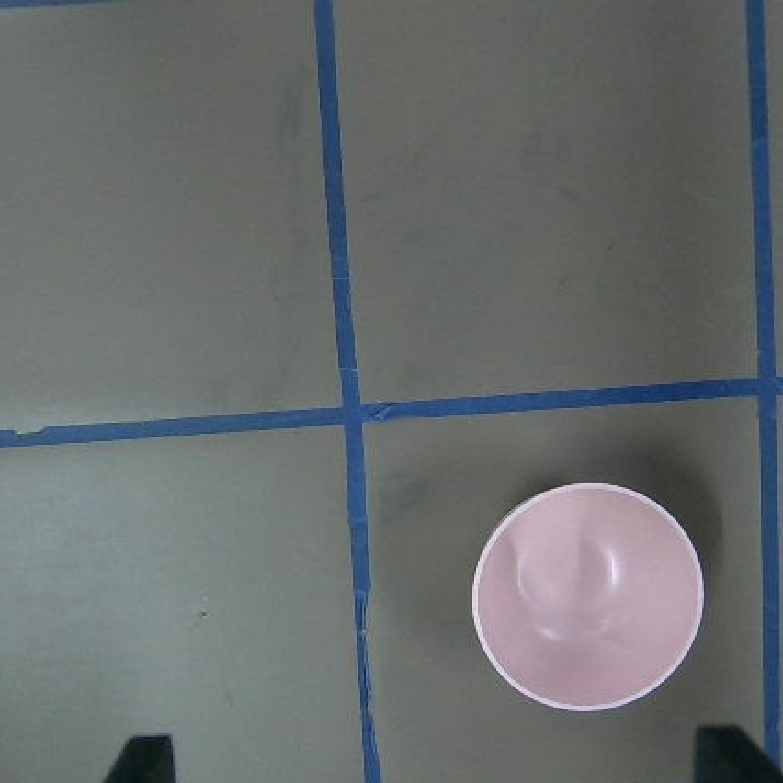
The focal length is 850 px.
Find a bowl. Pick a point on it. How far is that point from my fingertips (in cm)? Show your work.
Where the fingertips would meet: at (429, 751), depth ≈ 16.0 cm
Bowl: at (587, 596), depth ≈ 48.0 cm
Ahead = object depth − fingertip depth = 48.0 − 16.0 = 32.0 cm
Right of the fingertips ≈ 11.3 cm
Down from the fingertips ≈ 2.8 cm
Total distance = √(ahead² + right² + down²) = √(32.0² + 11.3² + 2.8²) = 34.1 cm
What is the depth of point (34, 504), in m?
0.479
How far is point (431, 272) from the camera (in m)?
0.469
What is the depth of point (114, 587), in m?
0.484
